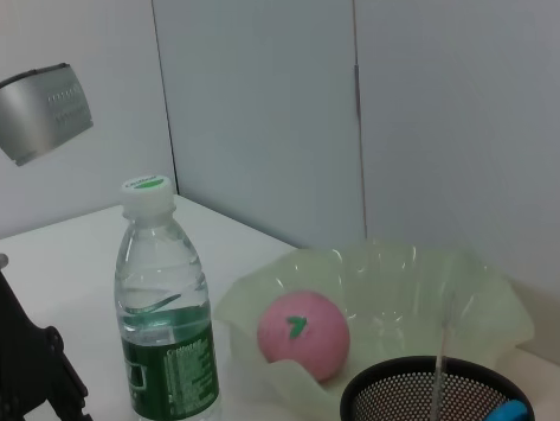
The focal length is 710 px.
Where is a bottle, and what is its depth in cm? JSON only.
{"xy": [160, 281], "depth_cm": 43.2}
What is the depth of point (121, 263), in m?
0.44
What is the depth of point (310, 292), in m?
0.54
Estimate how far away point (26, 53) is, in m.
0.86
